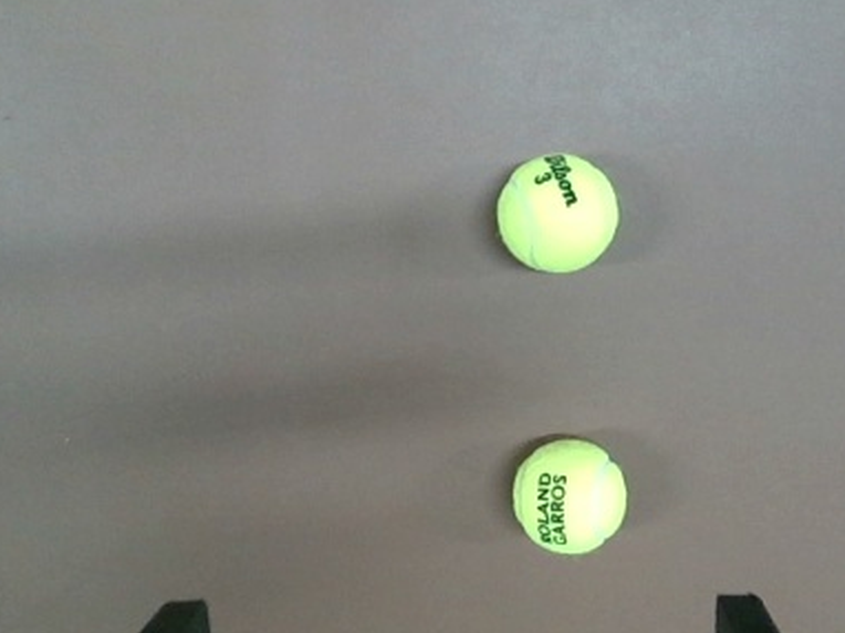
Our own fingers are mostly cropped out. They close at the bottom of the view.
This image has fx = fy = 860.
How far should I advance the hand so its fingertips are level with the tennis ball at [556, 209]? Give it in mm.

approx. 309 mm

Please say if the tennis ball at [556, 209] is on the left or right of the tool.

right

